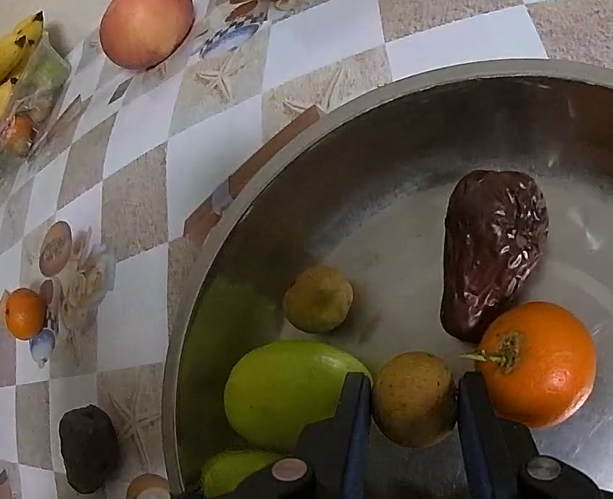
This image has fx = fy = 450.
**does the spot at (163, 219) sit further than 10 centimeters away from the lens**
yes

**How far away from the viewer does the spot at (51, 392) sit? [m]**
That's 0.266 meters.

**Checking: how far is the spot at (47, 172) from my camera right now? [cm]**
Around 35.2 centimeters.

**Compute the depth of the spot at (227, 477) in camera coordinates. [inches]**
The spot at (227, 477) sits about 5.2 inches away.

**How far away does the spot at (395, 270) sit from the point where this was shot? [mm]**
Close to 165 millimeters.

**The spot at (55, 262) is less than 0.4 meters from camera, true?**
yes

